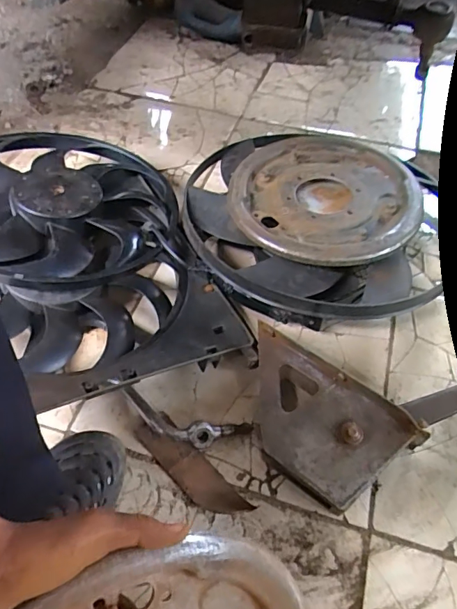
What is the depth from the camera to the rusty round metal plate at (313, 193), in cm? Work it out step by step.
Edge pixels: (227, 200), (423, 200)
Actual size across the line of sight ≈ 30.5 cm
Apparent size = 423 - 227 = 196 px
Focal length ≈ 470 px
Depth = focal length · actual size / apparent size = 470 · 30.5 / 196 = 73.1 cm
